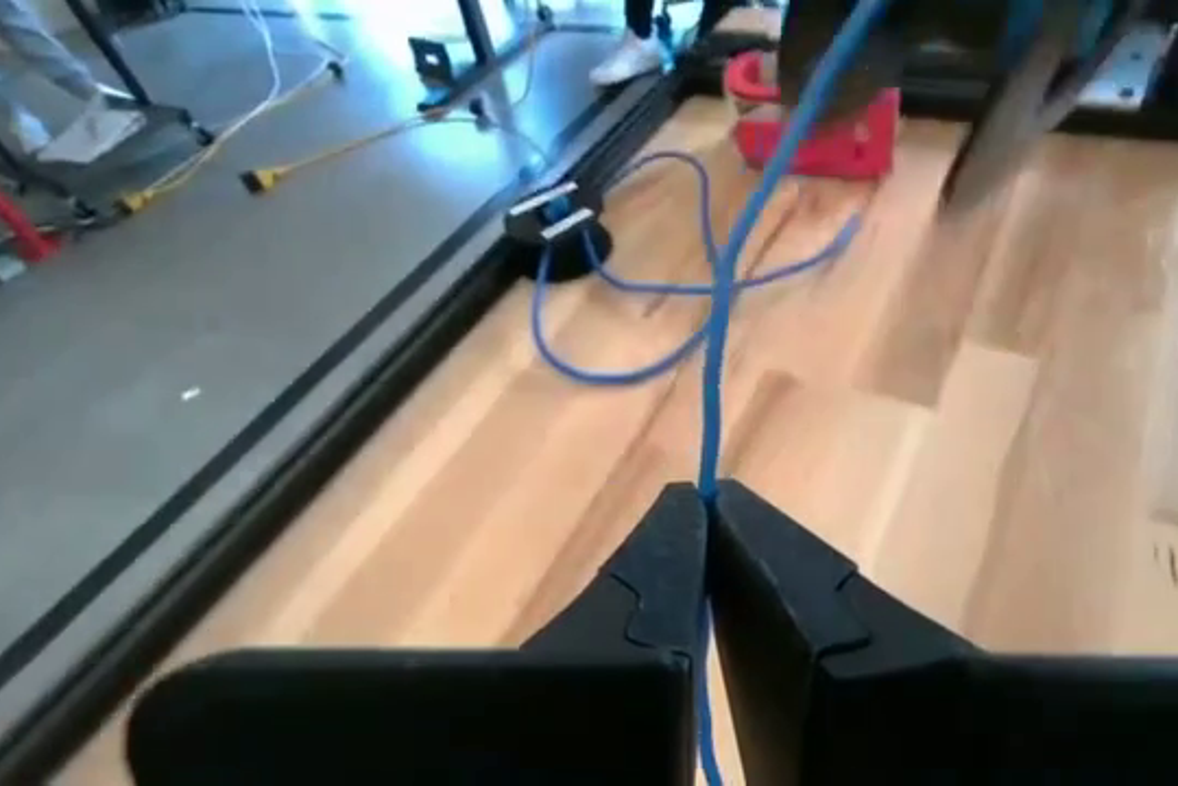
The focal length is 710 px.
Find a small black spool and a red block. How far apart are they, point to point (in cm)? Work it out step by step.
Small black spool: at (553, 217), depth ≈ 46.5 cm
Red block: at (849, 151), depth ≈ 48.1 cm
Gap across the image ≈ 20.7 cm
Depth gap = 48.1 - 46.5 = 1.6 cm
Straight-line distance = sqrt(gap across the image^2 + depth gap^2) = sqrt(20.7^2 + 1.6^2) = 20.8 cm
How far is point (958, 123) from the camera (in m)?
0.527
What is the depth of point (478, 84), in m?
3.013
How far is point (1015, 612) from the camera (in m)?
0.278
